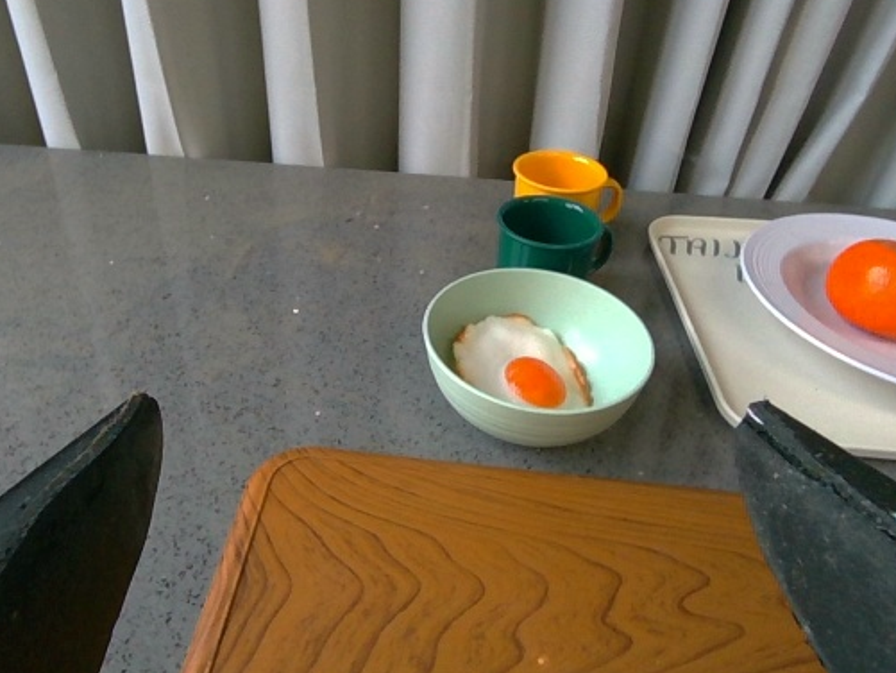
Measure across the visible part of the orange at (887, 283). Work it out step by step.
Actual size ≈ 6.5 cm
Endpoints: (887, 240), (887, 337)
Apparent size = 337 - 240 = 97 px
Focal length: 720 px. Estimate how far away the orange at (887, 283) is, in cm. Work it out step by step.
Distance from the camera = focal length · actual size / apparent size = 720 · 6.5 / 97 = 48.2 cm
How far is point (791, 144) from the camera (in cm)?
66.2
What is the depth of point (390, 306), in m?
0.518
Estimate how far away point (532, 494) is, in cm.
35.9
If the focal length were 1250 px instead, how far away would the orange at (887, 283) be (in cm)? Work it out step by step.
Distance from the camera = focal length · actual size / apparent size = 1250 · 6.5 / 97 = 83.8 cm
